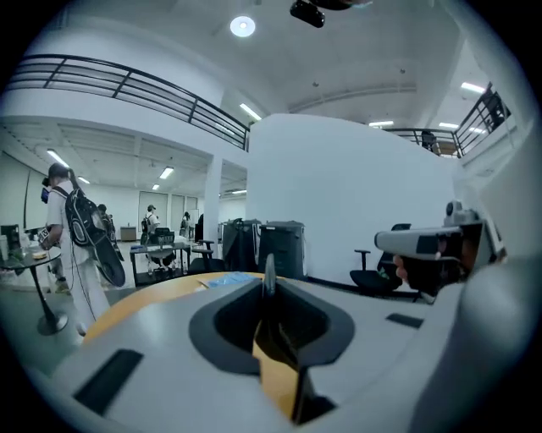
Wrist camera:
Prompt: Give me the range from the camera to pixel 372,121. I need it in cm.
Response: It's 441.8 centimeters away.

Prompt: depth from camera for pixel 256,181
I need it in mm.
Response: About 2763 millimeters.

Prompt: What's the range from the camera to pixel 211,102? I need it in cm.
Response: Roughly 223.4 centimeters.

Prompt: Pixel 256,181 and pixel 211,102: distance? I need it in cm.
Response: Estimated: 222.0 centimeters.

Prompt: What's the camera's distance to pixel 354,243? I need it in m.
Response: Somewhere near 1.639 meters.

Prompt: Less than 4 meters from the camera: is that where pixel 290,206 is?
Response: yes

